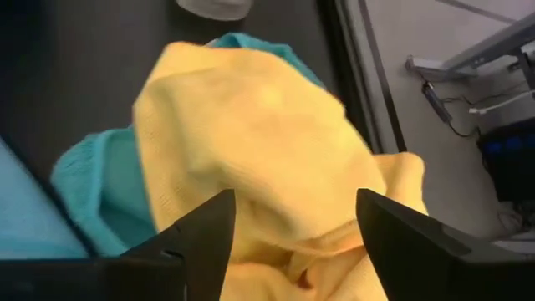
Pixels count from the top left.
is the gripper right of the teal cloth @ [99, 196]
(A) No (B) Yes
B

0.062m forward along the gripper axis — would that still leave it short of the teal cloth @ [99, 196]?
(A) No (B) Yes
A

